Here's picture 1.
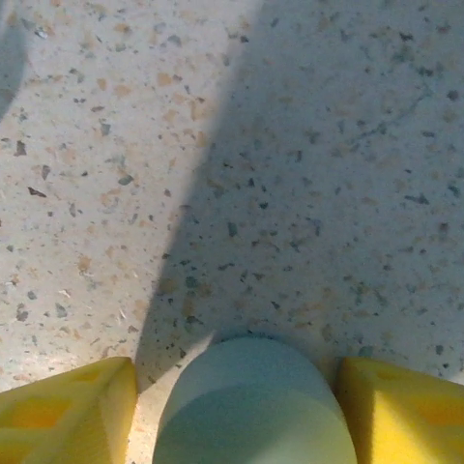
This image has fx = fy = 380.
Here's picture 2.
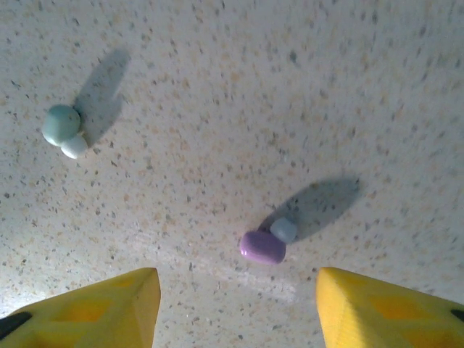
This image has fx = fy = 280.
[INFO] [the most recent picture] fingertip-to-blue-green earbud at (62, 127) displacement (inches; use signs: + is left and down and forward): [3, -1, 3]
